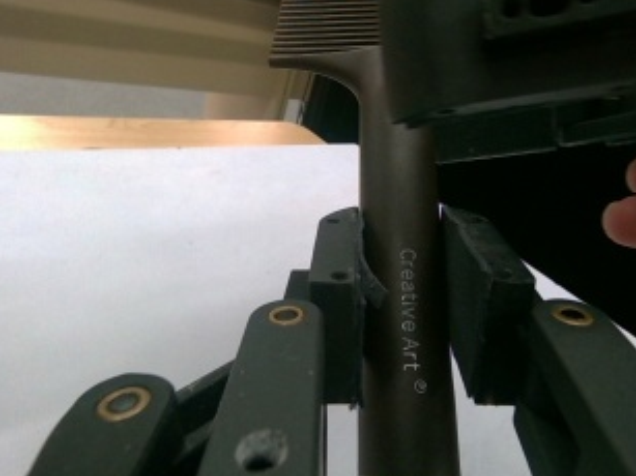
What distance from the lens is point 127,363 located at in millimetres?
186

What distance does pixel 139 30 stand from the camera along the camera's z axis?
4.942 feet

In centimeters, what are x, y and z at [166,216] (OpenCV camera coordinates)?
(-9.1, -1.3, 28.0)

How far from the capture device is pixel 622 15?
0.198 ft

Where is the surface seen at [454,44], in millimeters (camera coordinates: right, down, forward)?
(20, -28, 65)

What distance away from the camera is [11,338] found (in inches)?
7.22

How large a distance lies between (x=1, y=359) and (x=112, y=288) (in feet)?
0.175

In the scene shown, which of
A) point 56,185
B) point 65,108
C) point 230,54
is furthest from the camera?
point 230,54

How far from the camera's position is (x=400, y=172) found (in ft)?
0.299

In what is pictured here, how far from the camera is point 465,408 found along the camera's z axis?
213 millimetres

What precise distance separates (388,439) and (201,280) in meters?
0.178

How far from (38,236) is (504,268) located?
0.775ft

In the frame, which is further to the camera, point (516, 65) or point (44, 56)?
point (44, 56)

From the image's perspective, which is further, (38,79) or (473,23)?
(38,79)

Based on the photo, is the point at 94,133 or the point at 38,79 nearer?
the point at 94,133

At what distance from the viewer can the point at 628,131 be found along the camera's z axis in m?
0.117

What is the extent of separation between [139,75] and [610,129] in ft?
5.634

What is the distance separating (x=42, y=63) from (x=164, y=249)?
1505mm

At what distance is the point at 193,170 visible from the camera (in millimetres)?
336

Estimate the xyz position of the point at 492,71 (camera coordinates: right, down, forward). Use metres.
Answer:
(0.025, -0.024, 0.063)

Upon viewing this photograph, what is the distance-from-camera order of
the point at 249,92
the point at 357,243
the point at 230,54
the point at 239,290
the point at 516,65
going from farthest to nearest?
the point at 249,92, the point at 230,54, the point at 239,290, the point at 357,243, the point at 516,65

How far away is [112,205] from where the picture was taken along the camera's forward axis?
27.4cm

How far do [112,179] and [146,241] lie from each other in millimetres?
69
